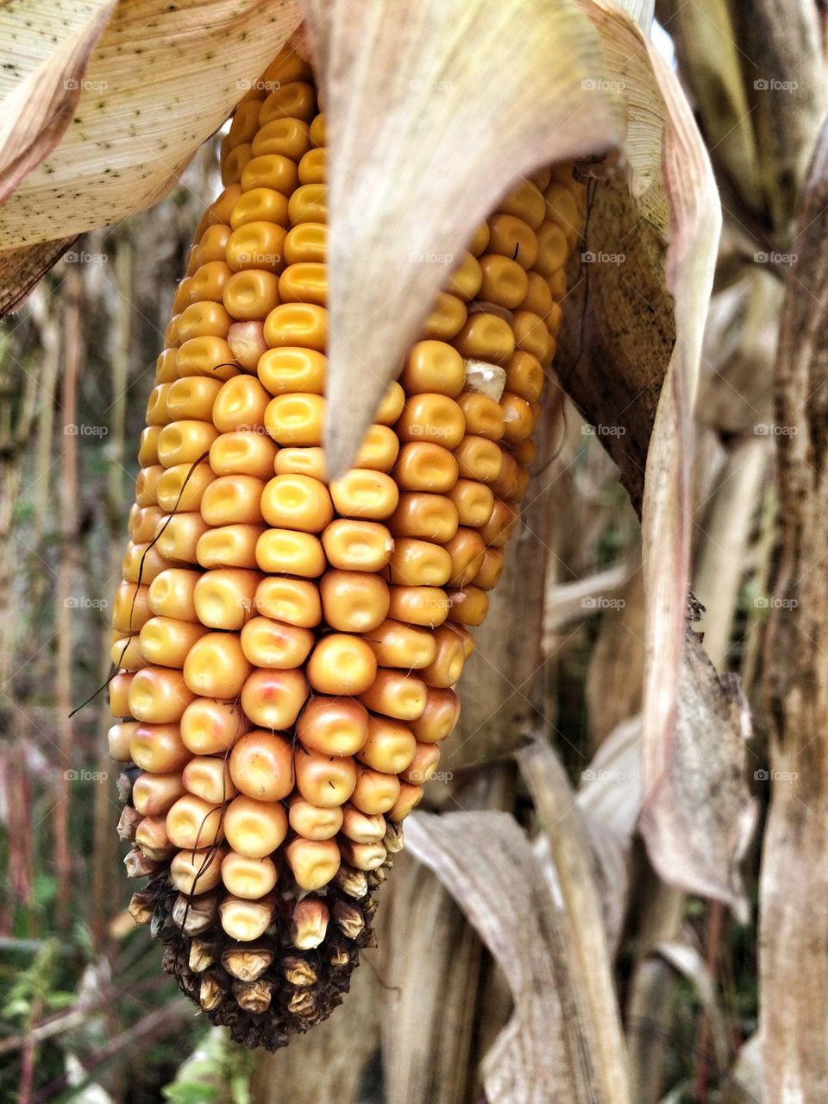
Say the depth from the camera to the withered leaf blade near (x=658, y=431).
7 inches
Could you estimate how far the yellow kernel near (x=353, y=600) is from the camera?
8 inches
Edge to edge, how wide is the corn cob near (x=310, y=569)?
2 inches
